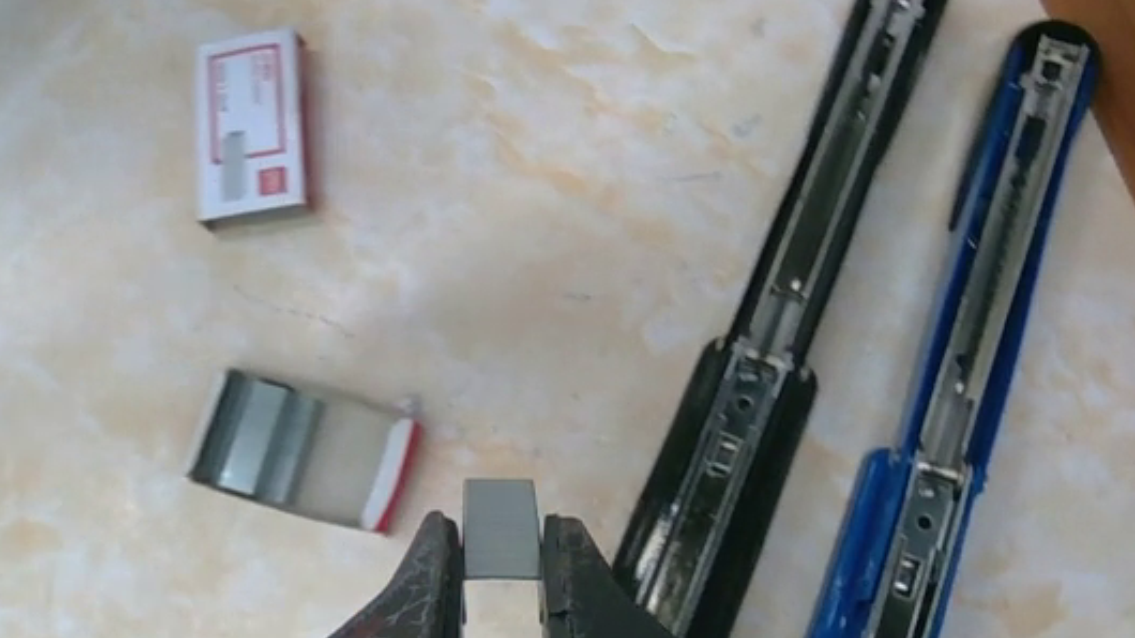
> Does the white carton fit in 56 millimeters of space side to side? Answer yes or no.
Yes
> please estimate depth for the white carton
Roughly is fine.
327 millimeters
